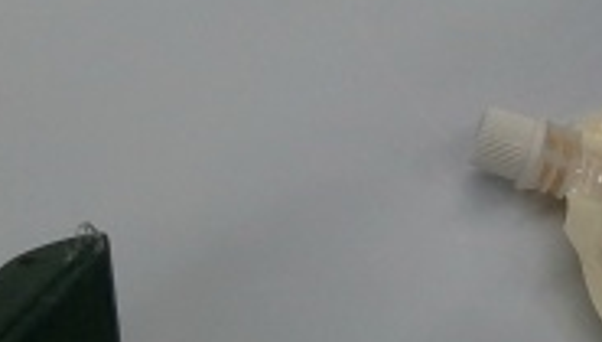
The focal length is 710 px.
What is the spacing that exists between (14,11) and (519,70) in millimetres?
198

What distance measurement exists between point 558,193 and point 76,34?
0.621 ft

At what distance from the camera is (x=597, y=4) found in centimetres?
25.0

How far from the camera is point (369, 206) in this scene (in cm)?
20.3

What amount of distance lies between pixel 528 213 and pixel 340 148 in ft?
0.200

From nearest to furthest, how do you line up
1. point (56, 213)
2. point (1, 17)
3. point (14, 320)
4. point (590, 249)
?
point (14, 320)
point (590, 249)
point (56, 213)
point (1, 17)

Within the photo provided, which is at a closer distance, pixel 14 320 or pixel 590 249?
pixel 14 320

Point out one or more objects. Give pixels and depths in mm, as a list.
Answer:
- white screw cap (512, 148): 187 mm

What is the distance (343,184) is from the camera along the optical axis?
8.29 inches

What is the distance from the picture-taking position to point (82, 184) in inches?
8.88

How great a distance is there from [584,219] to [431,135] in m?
0.057

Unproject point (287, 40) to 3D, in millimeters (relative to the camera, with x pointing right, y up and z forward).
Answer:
(-4, 47, 260)

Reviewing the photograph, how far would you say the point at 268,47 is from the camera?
259mm

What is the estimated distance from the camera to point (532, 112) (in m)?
0.219

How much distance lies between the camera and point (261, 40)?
262 millimetres

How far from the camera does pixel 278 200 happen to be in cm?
21.0

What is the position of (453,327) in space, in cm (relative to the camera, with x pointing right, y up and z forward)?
(3.9, -3.9, 17.3)

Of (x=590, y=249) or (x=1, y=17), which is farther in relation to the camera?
(x=1, y=17)
